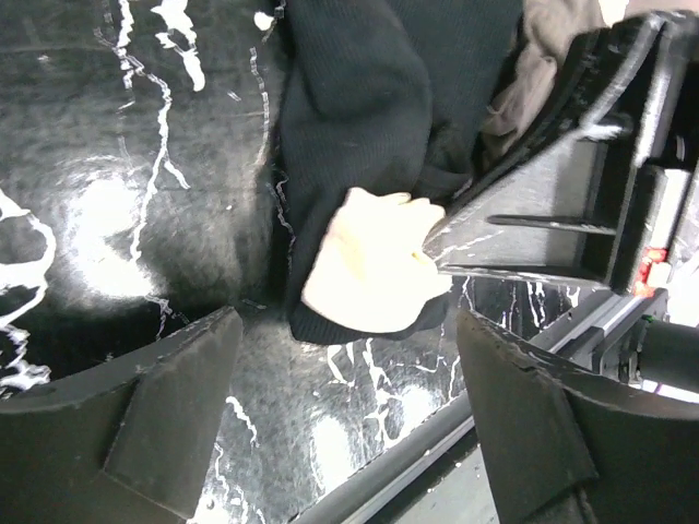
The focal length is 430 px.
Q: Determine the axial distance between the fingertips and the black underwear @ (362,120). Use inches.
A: 2 in along the approach axis.
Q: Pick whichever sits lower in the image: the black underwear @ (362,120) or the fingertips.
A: The fingertips are lower in the image.
